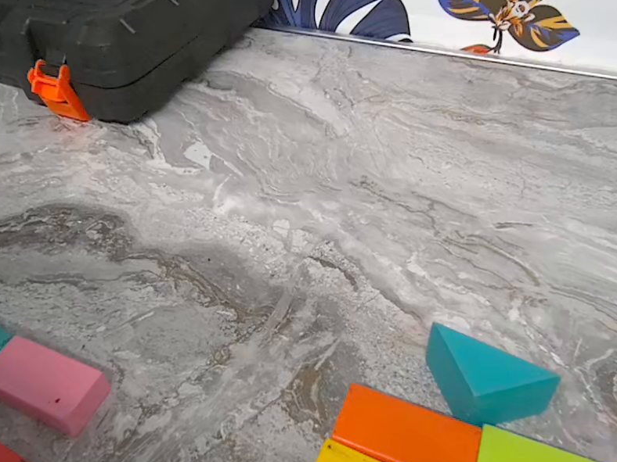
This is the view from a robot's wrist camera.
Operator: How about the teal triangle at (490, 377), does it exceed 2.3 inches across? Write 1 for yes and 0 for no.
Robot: 0
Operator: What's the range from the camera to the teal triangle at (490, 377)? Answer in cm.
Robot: 23.2 centimetres
